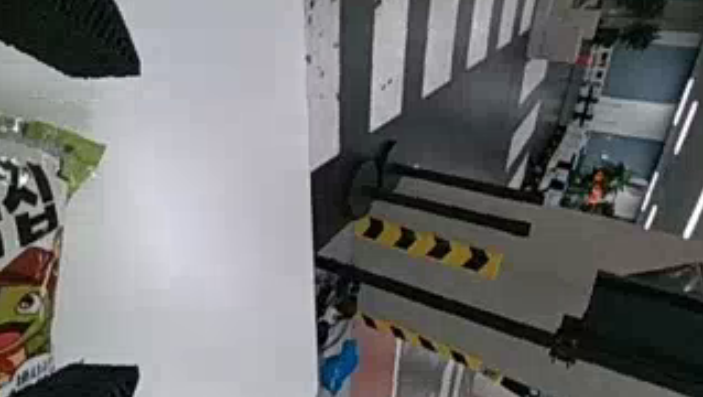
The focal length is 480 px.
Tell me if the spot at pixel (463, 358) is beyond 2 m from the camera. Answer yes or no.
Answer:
yes
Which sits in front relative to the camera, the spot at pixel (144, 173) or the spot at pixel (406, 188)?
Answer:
the spot at pixel (144, 173)
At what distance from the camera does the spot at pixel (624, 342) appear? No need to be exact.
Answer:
approximately 1.5 m
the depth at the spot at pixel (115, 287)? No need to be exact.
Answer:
approximately 0.4 m
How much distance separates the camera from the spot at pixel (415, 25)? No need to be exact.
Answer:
approximately 2.8 m
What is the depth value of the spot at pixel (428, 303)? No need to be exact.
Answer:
approximately 1.7 m
